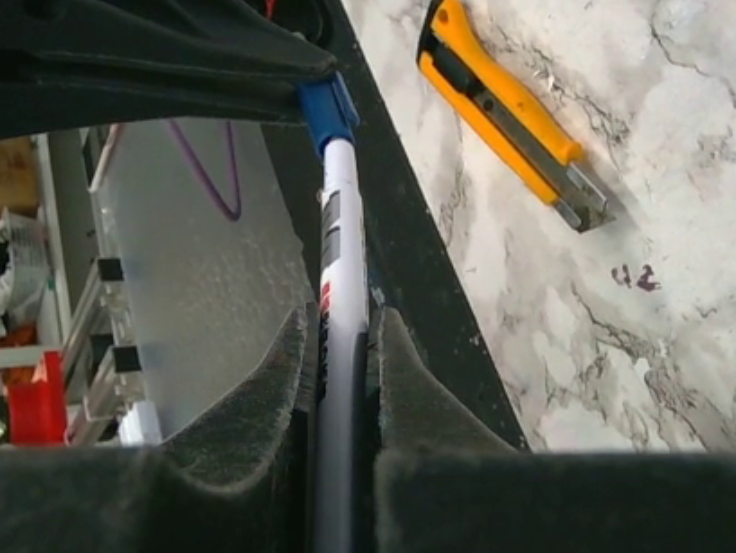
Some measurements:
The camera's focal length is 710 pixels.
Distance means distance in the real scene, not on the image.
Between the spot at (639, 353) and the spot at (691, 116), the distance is 9 cm.
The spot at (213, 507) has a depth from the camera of 5 cm.
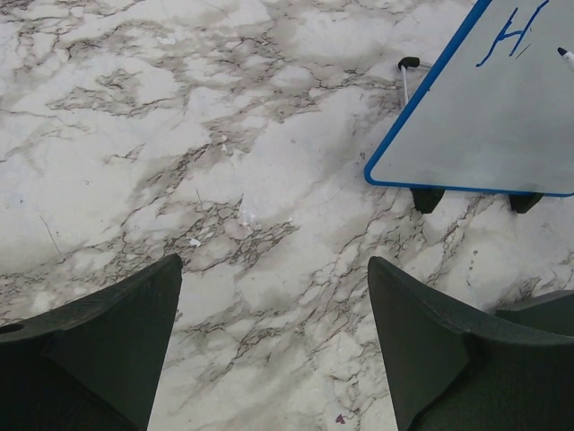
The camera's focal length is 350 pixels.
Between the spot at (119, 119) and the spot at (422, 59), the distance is 33 cm.
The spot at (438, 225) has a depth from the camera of 37 cm.
